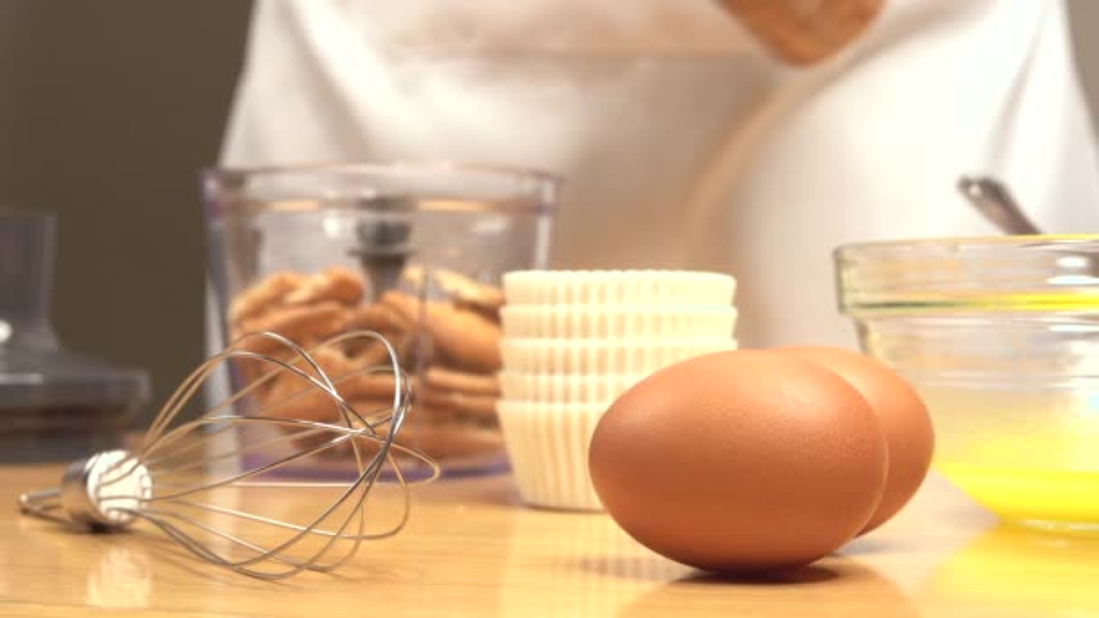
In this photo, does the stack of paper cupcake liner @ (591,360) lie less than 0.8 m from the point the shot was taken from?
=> yes
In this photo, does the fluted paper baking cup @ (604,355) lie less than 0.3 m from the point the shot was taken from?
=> no
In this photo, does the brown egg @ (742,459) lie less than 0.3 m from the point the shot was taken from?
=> no
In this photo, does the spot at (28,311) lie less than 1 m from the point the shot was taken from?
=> yes
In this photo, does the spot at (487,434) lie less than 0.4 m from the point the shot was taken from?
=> no
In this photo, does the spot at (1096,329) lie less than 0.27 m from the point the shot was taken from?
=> no
